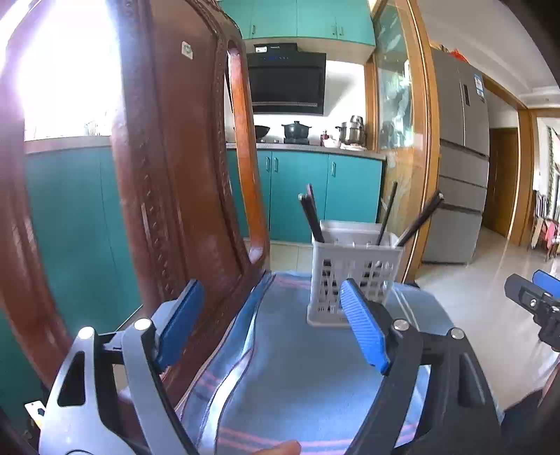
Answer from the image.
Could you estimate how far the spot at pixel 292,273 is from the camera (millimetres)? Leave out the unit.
473
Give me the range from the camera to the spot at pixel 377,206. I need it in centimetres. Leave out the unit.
145
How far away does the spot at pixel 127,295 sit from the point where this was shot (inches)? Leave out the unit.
28
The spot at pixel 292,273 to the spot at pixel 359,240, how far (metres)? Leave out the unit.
0.19
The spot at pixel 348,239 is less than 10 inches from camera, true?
Nope
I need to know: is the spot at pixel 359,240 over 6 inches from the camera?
Yep
